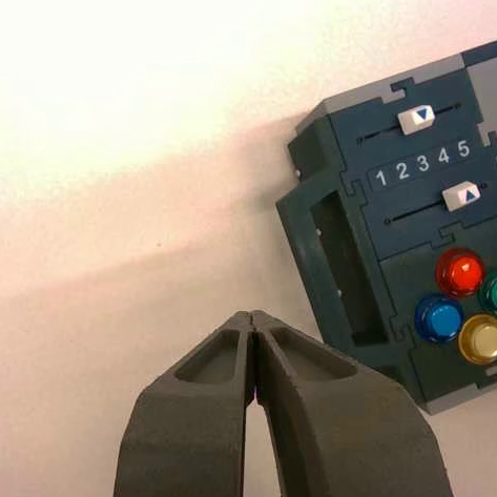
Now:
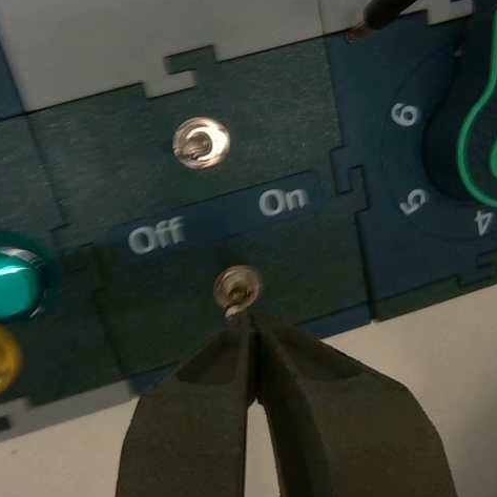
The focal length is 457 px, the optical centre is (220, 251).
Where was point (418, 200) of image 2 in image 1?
out of view
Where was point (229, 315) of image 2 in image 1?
out of view
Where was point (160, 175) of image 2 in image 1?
out of view
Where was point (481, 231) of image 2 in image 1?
out of view
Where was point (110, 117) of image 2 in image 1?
out of view
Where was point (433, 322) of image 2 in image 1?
out of view
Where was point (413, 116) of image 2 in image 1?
out of view
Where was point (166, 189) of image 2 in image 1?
out of view
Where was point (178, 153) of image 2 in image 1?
out of view
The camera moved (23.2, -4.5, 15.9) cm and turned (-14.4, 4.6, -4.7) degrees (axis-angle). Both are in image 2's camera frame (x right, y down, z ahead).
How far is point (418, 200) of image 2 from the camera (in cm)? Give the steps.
Same point in image 1: out of view, so can't triangulate
Depth by eye ≈ 16.6 cm
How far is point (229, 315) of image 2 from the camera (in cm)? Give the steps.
Same point in image 1: out of view, so can't triangulate
Depth by eye ≈ 16.7 cm
